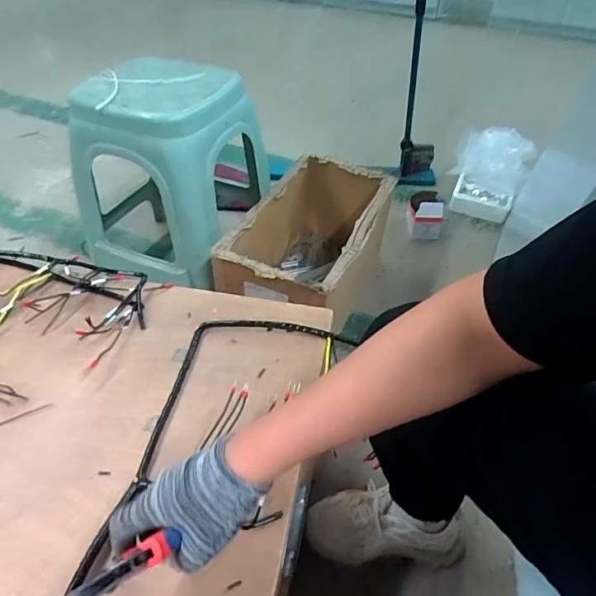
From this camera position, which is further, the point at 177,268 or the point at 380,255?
the point at 380,255

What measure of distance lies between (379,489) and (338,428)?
1.379 feet

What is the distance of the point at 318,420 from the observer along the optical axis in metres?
0.38

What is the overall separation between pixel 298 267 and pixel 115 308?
0.58m

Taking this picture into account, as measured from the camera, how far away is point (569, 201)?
138.4 cm

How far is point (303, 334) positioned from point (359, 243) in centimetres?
33.0

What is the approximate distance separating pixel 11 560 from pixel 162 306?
360 millimetres

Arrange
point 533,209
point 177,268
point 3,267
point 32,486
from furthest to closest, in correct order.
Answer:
1. point 533,209
2. point 177,268
3. point 3,267
4. point 32,486

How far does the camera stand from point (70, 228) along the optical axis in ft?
4.29

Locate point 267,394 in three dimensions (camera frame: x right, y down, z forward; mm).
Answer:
(-40, 126, 603)

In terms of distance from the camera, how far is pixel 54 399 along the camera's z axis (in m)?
0.60

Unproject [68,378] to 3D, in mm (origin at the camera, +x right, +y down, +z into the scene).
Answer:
(-307, 108, 623)

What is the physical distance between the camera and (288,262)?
1202 mm

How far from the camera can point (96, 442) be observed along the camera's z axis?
1.821 feet

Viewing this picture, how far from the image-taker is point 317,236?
1.24 m

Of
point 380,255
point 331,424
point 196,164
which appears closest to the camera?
point 331,424

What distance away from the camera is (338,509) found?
742 mm

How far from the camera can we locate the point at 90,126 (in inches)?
34.04

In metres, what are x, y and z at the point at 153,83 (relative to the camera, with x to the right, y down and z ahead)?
(-0.284, -0.420, 0.912)

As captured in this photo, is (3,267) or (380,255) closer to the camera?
(3,267)

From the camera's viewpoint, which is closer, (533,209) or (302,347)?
(302,347)

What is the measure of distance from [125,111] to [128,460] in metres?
0.60

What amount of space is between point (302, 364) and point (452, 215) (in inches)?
37.97
